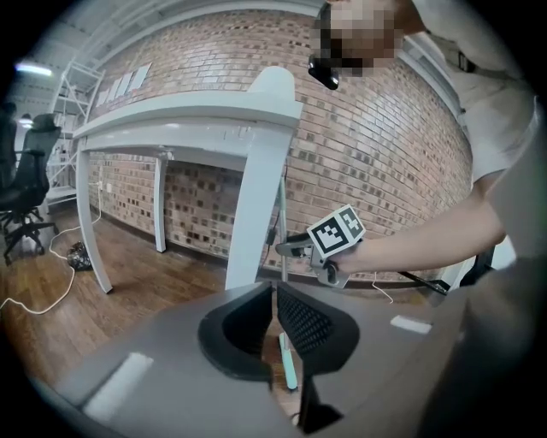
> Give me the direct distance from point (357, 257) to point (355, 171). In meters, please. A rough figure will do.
Around 0.75 meters
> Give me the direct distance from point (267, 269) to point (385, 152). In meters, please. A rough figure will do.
Around 1.20 meters
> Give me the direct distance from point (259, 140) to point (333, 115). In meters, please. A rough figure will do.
Around 0.82 meters
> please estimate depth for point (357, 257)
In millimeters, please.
Around 200 millimeters
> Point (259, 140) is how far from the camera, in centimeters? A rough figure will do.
Around 15 centimeters
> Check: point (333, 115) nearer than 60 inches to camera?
Yes
